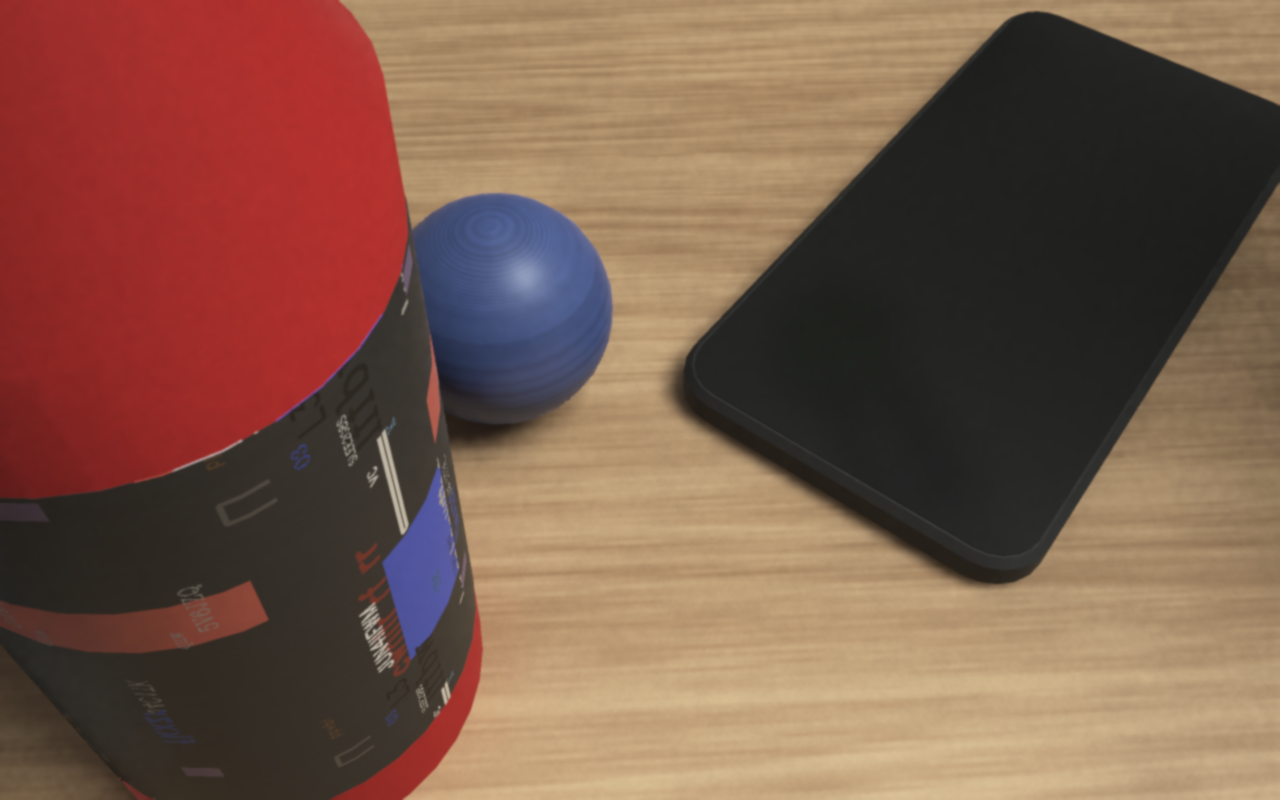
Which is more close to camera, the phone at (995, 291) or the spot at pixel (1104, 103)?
phone at (995, 291)
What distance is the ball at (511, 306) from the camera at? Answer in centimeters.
20.5
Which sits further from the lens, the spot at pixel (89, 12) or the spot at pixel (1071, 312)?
spot at pixel (1071, 312)
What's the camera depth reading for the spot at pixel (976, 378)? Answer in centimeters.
23.5
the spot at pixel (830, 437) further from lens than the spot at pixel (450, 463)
Yep
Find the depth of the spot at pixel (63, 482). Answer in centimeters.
10.6
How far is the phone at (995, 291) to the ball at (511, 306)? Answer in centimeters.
10.5
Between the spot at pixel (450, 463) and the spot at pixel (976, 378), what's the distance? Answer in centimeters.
11.6
